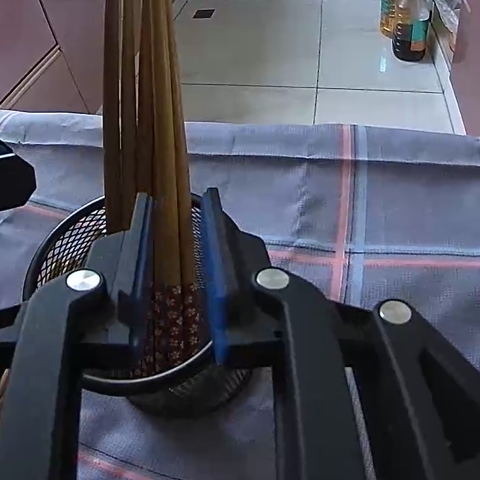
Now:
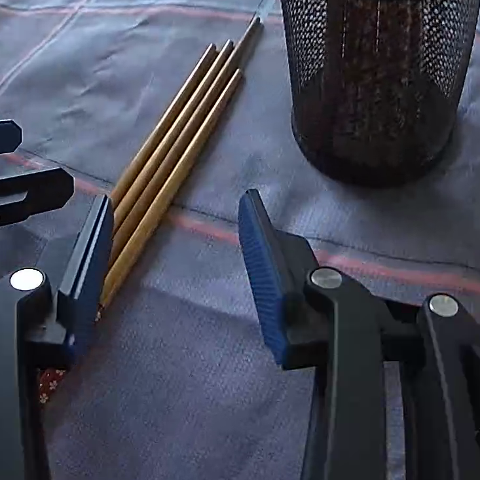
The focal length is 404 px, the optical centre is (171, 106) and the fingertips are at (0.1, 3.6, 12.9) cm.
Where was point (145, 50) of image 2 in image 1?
[5, 254]
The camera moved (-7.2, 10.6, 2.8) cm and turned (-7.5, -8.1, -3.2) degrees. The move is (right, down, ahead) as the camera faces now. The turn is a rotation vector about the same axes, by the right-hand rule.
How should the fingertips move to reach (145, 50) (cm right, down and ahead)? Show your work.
Match in image 1: (5, 254)
Lens distortion: too large to triangulate
Depth ≈ 27.0 cm
Right of the camera = (x − centre x) × depth / focal length = (145 − 171) × 27.0 / 404 = -1.7 cm
Down from the camera = (y − centre y) × depth / focal length = (50 − 106) × 27.0 / 404 = -3.7 cm
From the fingertips = (right, down, depth) − fingertips = (-1.7, -3.7, 27.0) − (0.1, 3.6, 12.9) = (-1.8, -7.3, 14.1) cm
Between the fingers? no
